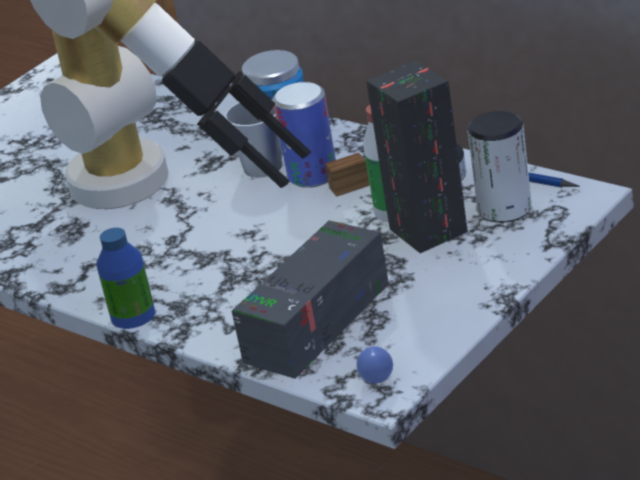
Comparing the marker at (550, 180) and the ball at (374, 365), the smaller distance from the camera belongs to the ball.
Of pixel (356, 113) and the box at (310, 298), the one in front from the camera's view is the box at (310, 298).
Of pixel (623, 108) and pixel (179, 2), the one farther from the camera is pixel (179, 2).
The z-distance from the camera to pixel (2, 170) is 2.47 meters.
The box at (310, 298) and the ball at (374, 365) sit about 0.11 meters from each other.
